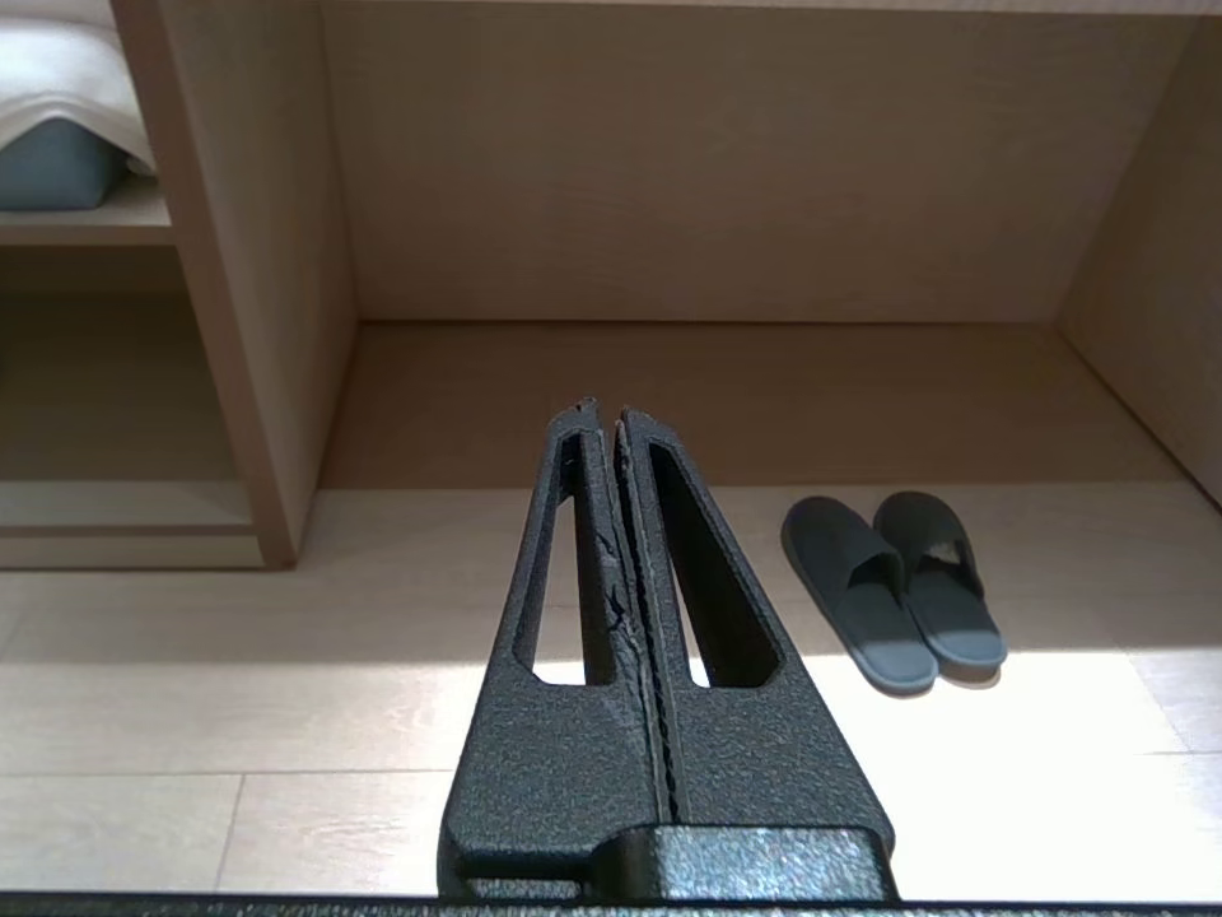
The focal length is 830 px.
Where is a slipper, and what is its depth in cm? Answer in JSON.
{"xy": [844, 562], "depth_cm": 91.9}
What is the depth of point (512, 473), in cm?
109.0
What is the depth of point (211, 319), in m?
0.735
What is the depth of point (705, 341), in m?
1.322
